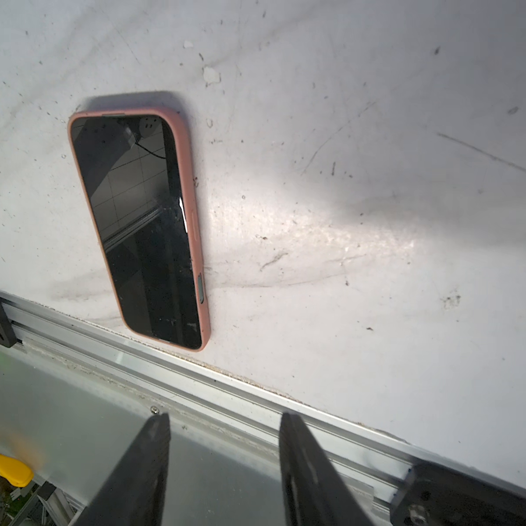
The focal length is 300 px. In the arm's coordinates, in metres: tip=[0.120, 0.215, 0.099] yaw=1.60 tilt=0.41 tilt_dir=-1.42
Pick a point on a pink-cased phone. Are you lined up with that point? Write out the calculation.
Pink-cased phone: at (166, 114)
Going straight down, the gripper lands at: (290, 285)
Offset right in the image ≈ -0.065 m
Offset up in the image ≈ 0.081 m
Image right, in the arm's axes = (cos(yaw), sin(yaw)) = (cos(1.60), sin(1.60)) = (-0.029, 1.000)
Image up, in the arm's axes = (-sin(yaw), cos(yaw)) = (-1.000, -0.029)
Move = offset right × image right + offset up × image up = -0.065 × (-0.029, 1.000) + 0.081 × (-1.000, -0.029) = (-0.079, -0.067) m
Target = tip + move = (0.120, 0.215) + (-0.079, -0.067) = (0.041, 0.148) m
Length of the move = √((-0.079)² + (-0.067)²) = 0.104 m
Lined up (within 0.02 m)? 0.104 ≥ 0.02, so no
